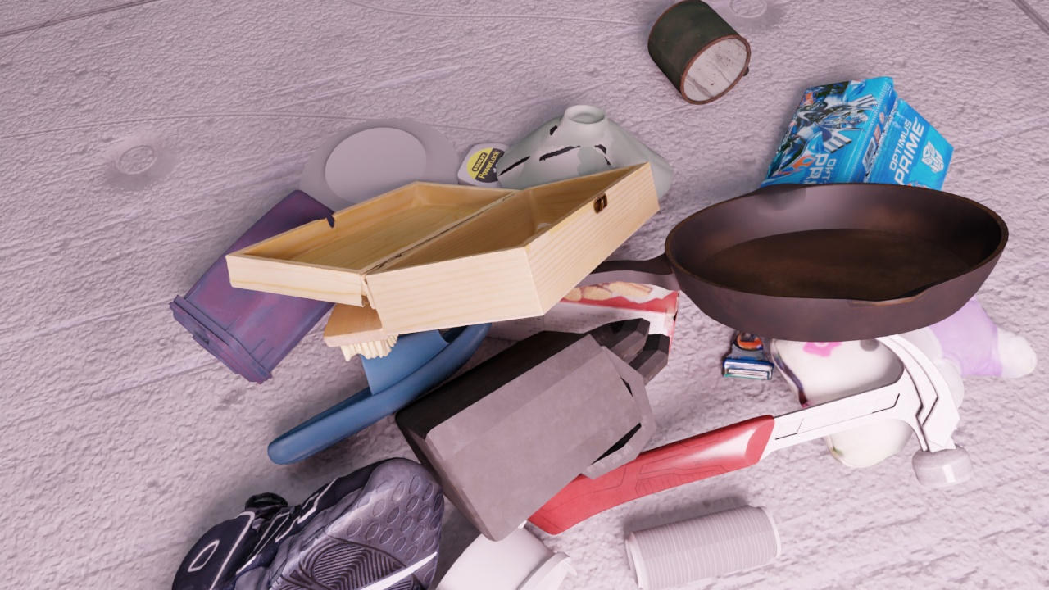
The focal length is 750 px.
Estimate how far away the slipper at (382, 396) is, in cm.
62.2
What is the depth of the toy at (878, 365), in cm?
60.7
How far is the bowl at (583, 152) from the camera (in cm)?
73.5
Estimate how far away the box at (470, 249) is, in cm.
59.2
